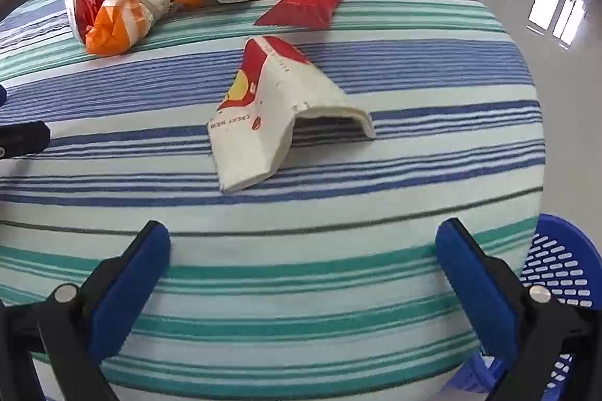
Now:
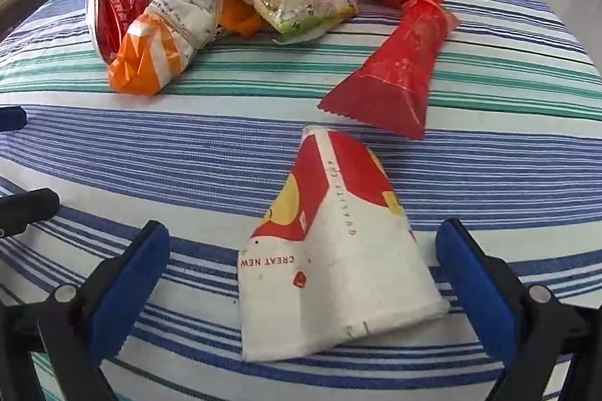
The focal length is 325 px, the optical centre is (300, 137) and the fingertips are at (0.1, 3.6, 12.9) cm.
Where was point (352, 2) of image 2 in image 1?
out of view
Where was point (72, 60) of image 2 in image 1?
[42, 50]
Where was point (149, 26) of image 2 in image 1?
out of view
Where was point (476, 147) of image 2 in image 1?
[378, 48]
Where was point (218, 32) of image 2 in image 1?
[170, 6]
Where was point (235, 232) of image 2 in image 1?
[204, 115]
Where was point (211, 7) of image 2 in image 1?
out of view
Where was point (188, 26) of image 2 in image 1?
out of view
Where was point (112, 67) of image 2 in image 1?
[89, 34]
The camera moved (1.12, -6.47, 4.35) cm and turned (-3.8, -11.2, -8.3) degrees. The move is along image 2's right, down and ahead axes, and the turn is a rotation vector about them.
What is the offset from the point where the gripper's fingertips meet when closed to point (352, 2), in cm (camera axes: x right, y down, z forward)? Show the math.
Match in image 1: out of view, so can't triangulate
Depth by eye ≈ 20.4 cm
Right of the camera ≈ 3.5 cm
Down from the camera ≈ -9.1 cm
From the fingertips = (right, down, depth) − fingertips = (3.5, -9.1, 20.4) − (0.1, 3.6, 12.9) = (3.4, -12.7, 7.5) cm
Would the fingertips close on that exact spot? no
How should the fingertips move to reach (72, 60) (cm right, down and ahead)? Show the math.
Match in image 1: (42, 50)
Lens distortion: too large to triangulate
Depth by eye ≈ 22.0 cm
Right of the camera ≈ -19.3 cm
Down from the camera ≈ -6.6 cm
From the fingertips = (right, down, depth) − fingertips = (-19.3, -6.6, 22.0) − (0.1, 3.6, 12.9) = (-19.4, -10.2, 9.1) cm
Would the fingertips close on that exact spot? no
